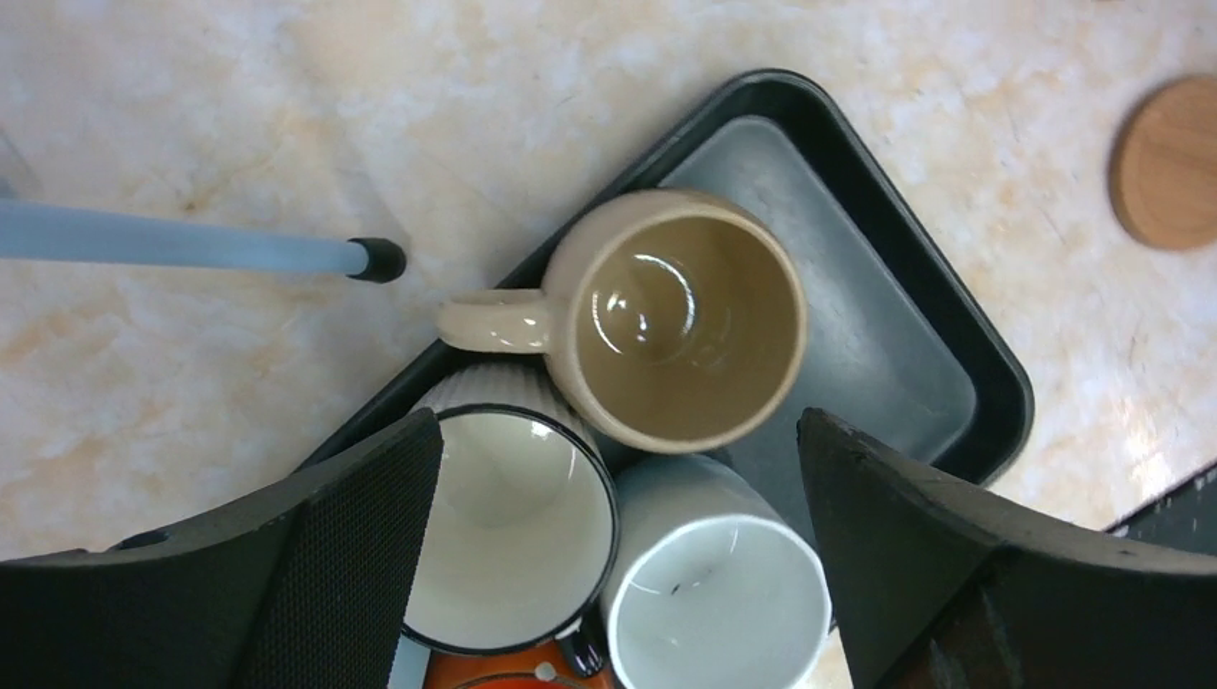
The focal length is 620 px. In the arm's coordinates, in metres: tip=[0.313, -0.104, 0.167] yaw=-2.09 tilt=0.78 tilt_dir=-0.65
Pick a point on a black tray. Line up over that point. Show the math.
Black tray: pixel (910, 365)
Spot straight below the gripper: (595, 383)
Error right in the picture ≈ 0.174 m
Error up in the picture ≈ -0.009 m (measured parallel to the ground, though from here the point appears above the landing spot)
Picture right, in the arm's axes = (cos(yaw), sin(yaw)) = (cos(-2.09), sin(-2.09)) = (-0.496, -0.868)
Picture up, in the arm's axes = (-sin(yaw), cos(yaw)) = (0.868, -0.496)
Move = error right * picture right + error up * picture up = 0.174 * (-0.496, -0.868) + (-0.009) * (0.868, -0.496) = (-0.094, -0.147) m
New position = tip + move = (0.313, -0.104) + (-0.094, -0.147) = (0.219, -0.251) m
Length of the move = sqrt((-0.094)^2 + (-0.147)^2) = 0.174 m
Lined up to begin with (within 0.02 m)? 0.174 >= 0.02, so no
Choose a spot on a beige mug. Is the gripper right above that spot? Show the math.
Beige mug: pixel (660, 319)
Spot straight below the gripper: (595, 383)
Error right in the picture ≈ 0.039 m
Error up in the picture ≈ 0.016 m
Picture right, in the arm's axes = (cos(yaw), sin(yaw)) = (cos(-2.09), sin(-2.09)) = (-0.496, -0.868)
Picture up, in the arm's axes = (-sin(yaw), cos(yaw)) = (0.868, -0.496)
Move = error right * picture right + error up * picture up = 0.039 * (-0.496, -0.868) + 0.016 * (0.868, -0.496) = (-0.005, -0.042) m
New position = tip + move = (0.313, -0.104) + (-0.005, -0.042) = (0.308, -0.146) m
Length of the move = sqrt((-0.005)^2 + (-0.042)^2) = 0.042 m
Lined up (within 0.02 m)? 0.042 >= 0.02, so no
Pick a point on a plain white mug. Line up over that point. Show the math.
Plain white mug: pixel (716, 606)
Spot straight below the gripper: (595, 383)
Error right in the picture ≈ 0.065 m
Error up in the picture ≈ -0.121 m
Picture right, in the arm's axes = (cos(yaw), sin(yaw)) = (cos(-2.09), sin(-2.09)) = (-0.496, -0.868)
Picture up, in the arm's axes = (-sin(yaw), cos(yaw)) = (0.868, -0.496)
Move = error right * picture right + error up * picture up = 0.065 * (-0.496, -0.868) + (-0.121) * (0.868, -0.496) = (-0.137, 0.004) m
New position = tip + move = (0.313, -0.104) + (-0.137, 0.004) = (0.176, -0.100) m
Length of the move = sqrt((-0.137)^2 + 0.004^2) = 0.137 m
Lined up to begin with (within 0.02 m)? 0.137 >= 0.02, so no
